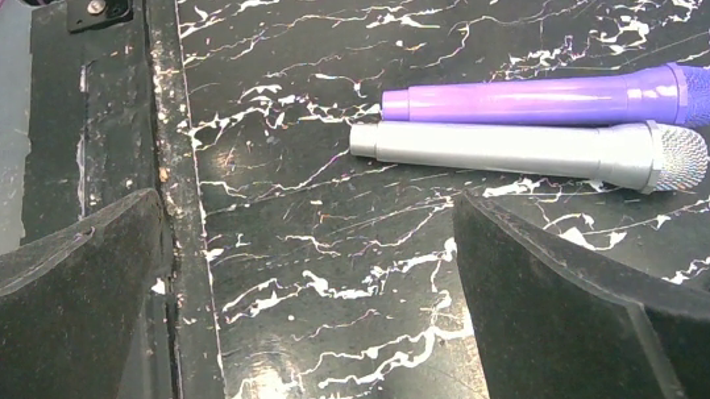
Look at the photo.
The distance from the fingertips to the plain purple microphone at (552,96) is 28.9 cm.
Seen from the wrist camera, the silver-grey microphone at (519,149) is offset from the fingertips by 14.8 cm to the right.
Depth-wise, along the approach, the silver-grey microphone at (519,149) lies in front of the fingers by 14.3 cm.
